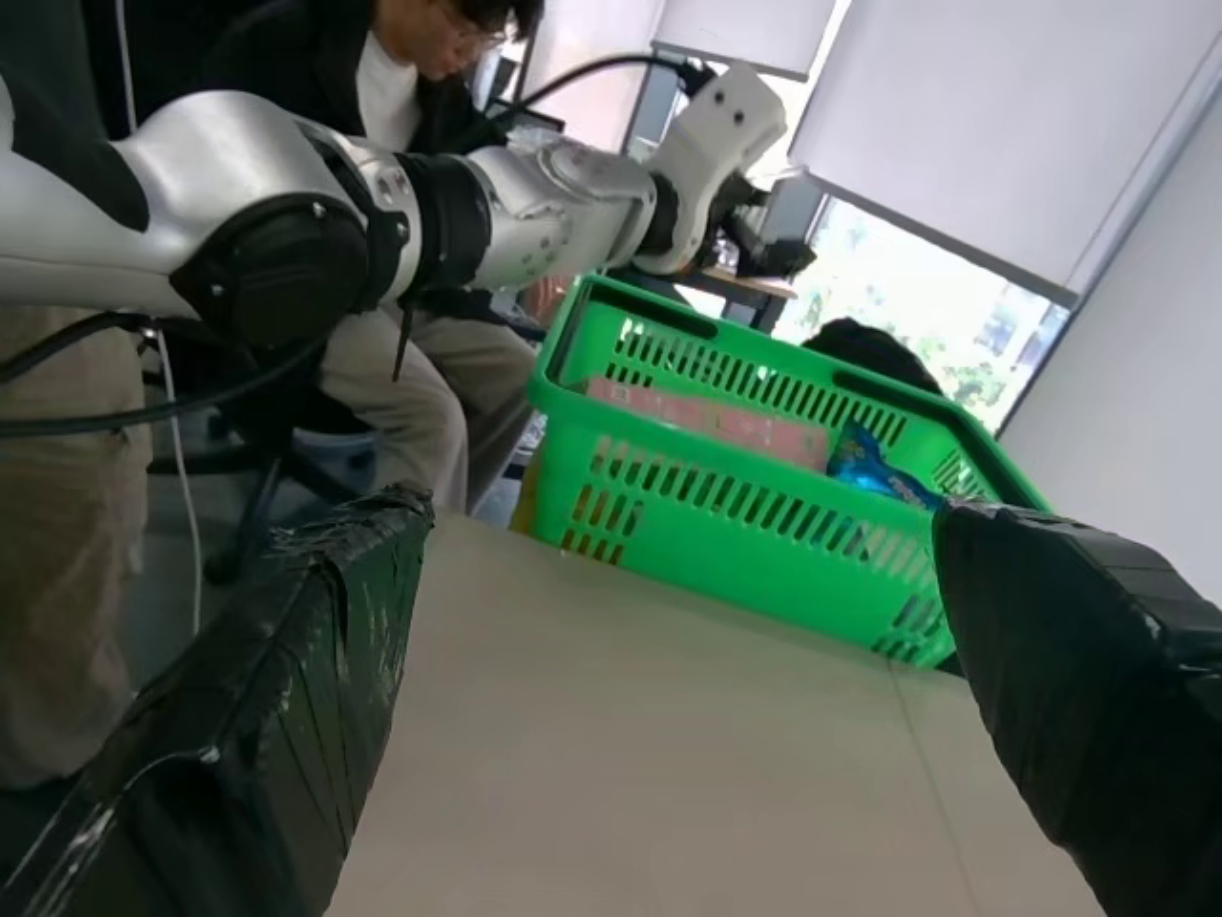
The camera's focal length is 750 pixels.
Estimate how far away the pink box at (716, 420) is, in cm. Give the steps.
Actual size ≈ 22.4 cm
Opposite edges: (589, 384), (828, 452)
Size in pixels = √((828 - 589)² + (452 - 384)²) = 248 px
Depth = focal length × actual size / size in pixels = 750 × 22.4 / 248 = 67.7 cm
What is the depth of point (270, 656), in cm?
6.1
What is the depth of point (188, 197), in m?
0.240
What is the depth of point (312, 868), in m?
0.066
